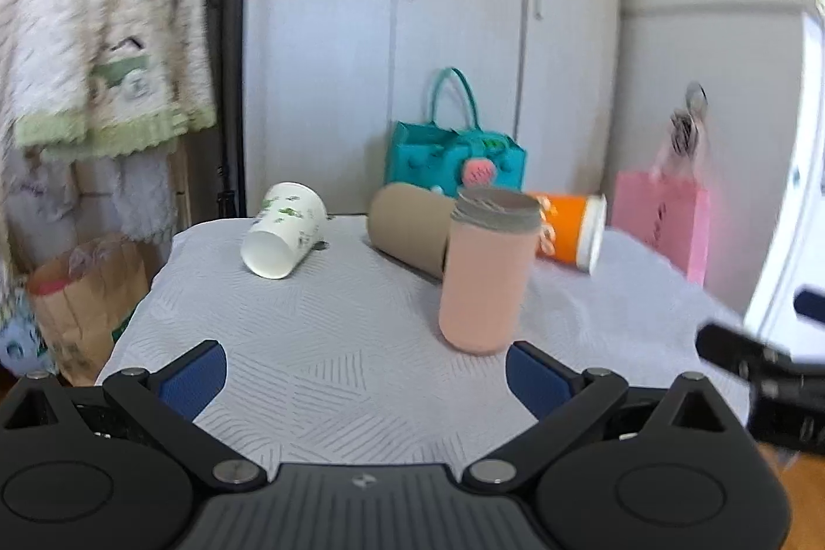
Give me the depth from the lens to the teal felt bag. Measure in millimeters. 869 mm
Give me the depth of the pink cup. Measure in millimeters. 263 mm
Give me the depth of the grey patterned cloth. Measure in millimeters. 288 mm
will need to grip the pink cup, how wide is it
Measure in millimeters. 58 mm
